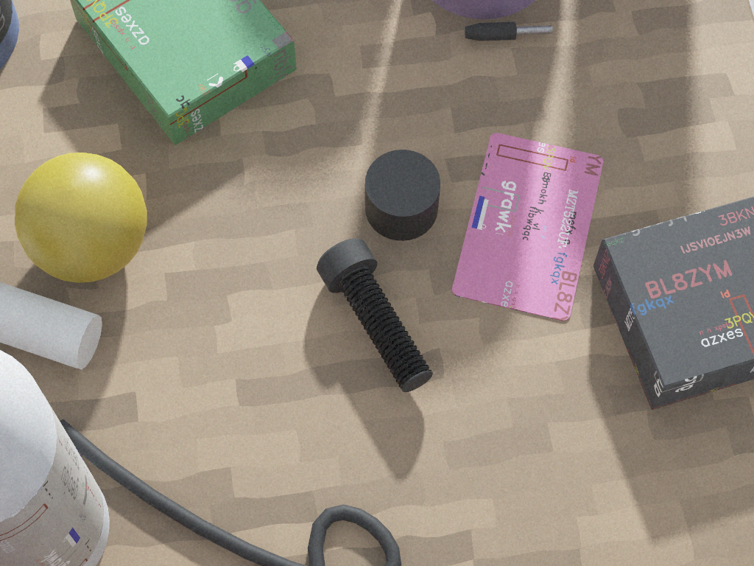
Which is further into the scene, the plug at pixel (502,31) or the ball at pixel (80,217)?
plug
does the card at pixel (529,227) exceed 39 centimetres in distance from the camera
Yep
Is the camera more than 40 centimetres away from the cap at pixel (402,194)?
Yep
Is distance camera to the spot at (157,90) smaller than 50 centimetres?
Nope
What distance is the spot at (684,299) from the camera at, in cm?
62.4
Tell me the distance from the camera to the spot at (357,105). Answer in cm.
69.6
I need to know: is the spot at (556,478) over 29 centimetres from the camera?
Yep
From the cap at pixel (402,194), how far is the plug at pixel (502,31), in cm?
11.0
